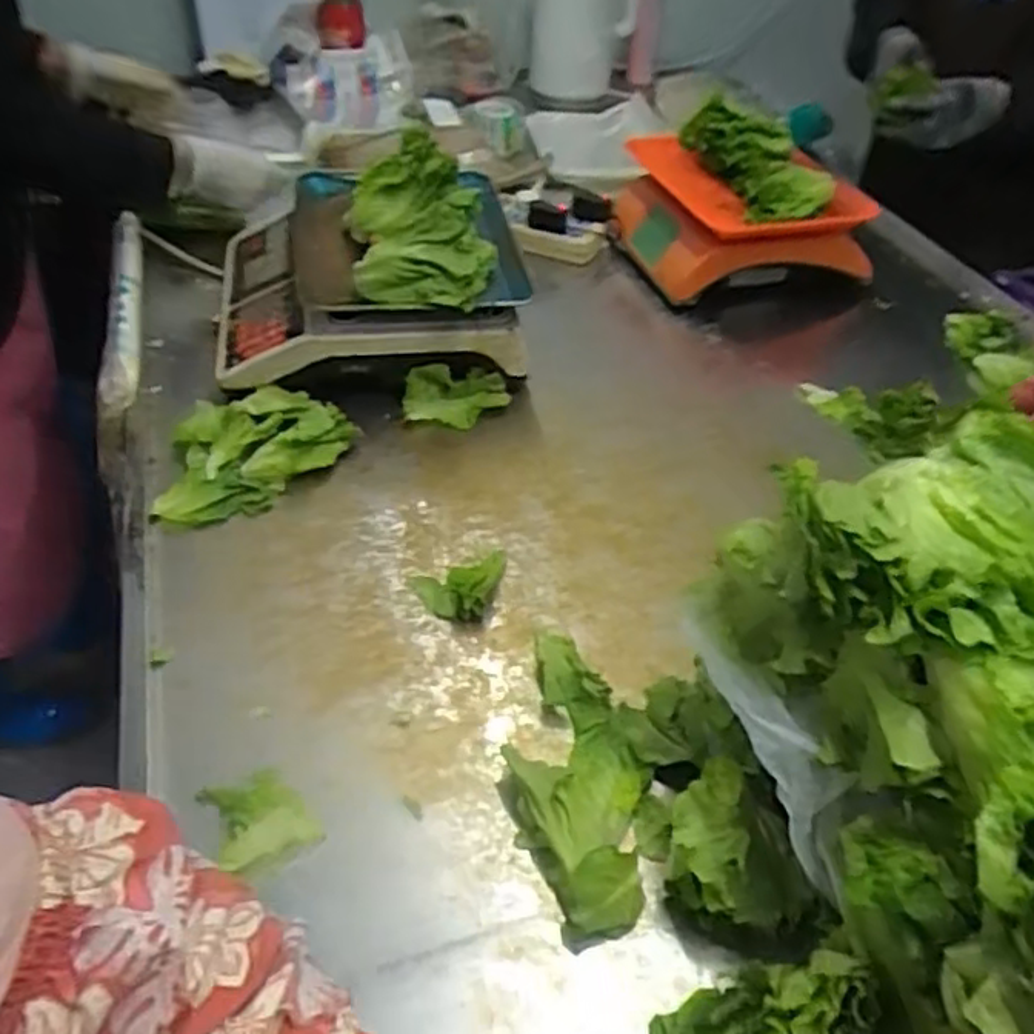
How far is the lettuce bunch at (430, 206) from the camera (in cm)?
89.2
